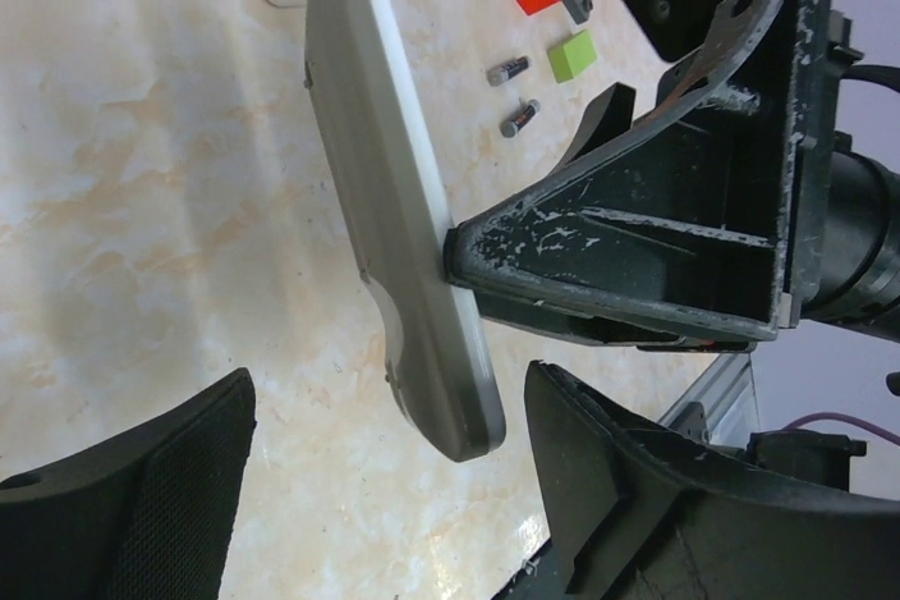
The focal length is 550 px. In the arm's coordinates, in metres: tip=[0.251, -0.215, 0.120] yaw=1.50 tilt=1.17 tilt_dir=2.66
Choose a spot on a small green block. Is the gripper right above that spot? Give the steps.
Small green block: pixel (574, 56)
Spot straight below the gripper: (397, 378)
Offset right in the image ≈ 0.262 m
Offset up in the image ≈ 0.245 m
Image right, in the arm's axes = (cos(yaw), sin(yaw)) = (cos(1.50), sin(1.50)) = (0.071, 0.997)
Image up, in the arm's axes = (-sin(yaw), cos(yaw)) = (-0.997, 0.071)
Move = offset right × image right + offset up × image up = 0.262 × (0.071, 0.997) + 0.245 × (-0.997, 0.071) = (-0.226, 0.279) m
Target = tip + move = (0.251, -0.215) + (-0.226, 0.279) = (0.025, 0.064) m
Length of the move = √((-0.226)² + 0.279²) = 0.359 m
Lined up (within 0.02 m)? 0.359 ≥ 0.02, so no
